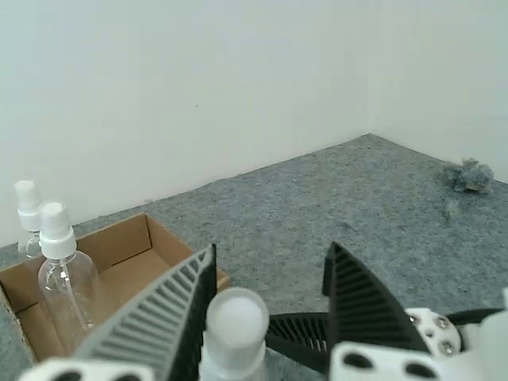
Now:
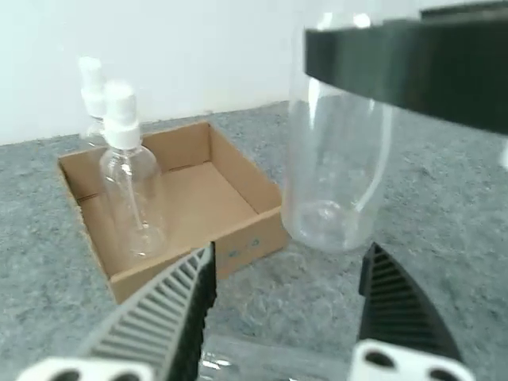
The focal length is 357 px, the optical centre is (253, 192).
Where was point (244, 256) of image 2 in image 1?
hidden
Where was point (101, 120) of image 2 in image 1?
[38, 233]
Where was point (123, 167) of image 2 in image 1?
[60, 274]
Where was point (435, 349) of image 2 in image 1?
on the gripper
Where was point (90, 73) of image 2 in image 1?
[23, 193]
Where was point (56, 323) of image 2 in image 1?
out of view
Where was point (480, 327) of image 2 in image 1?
hidden
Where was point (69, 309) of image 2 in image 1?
out of view
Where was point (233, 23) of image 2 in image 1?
[159, 122]
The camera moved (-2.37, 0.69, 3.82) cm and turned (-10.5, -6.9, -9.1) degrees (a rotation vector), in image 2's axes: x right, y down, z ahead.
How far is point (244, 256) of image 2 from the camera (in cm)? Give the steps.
In image 1: hidden, so can't triangulate
Depth ≈ 30.3 cm
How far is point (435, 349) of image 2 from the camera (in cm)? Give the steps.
In image 1: it moves with the camera, so can't triangulate
Depth ≈ 7.6 cm
